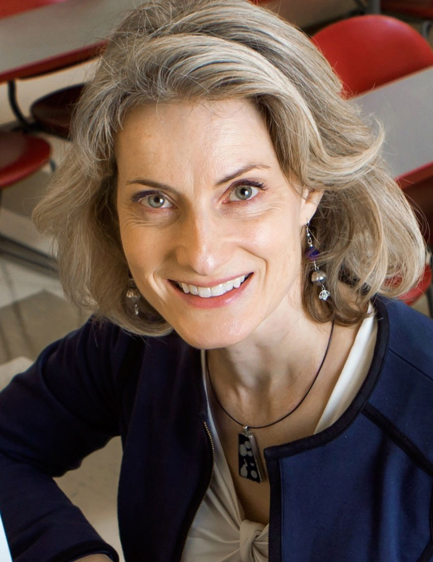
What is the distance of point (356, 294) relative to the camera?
130cm

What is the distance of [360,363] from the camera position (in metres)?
1.22

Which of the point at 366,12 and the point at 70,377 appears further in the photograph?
the point at 366,12

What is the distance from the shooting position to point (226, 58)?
104 centimetres

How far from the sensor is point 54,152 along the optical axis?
181 inches

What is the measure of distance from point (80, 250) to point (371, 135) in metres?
0.54

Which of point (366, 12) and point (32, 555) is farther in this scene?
point (366, 12)

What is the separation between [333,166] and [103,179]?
37 centimetres

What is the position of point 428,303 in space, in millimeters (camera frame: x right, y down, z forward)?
(695, 75, 2605)

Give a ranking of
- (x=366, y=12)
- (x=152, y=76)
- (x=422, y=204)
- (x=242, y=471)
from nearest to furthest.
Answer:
(x=152, y=76) → (x=242, y=471) → (x=422, y=204) → (x=366, y=12)

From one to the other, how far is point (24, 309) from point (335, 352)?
232cm

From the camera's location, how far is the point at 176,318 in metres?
1.19

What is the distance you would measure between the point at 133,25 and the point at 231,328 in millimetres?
456

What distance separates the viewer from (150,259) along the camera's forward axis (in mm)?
1169

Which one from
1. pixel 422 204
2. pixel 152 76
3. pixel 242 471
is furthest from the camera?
pixel 422 204

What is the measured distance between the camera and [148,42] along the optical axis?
110cm

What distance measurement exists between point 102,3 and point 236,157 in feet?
9.26

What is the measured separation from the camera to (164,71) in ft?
3.54

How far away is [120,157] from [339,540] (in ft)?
2.09

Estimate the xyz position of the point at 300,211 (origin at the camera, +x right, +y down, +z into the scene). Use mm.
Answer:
(126, -105, 1194)

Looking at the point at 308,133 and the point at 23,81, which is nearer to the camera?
the point at 308,133

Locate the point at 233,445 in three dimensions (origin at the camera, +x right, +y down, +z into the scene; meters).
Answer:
(0.03, 0.28, 1.36)

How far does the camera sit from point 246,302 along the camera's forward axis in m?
1.14
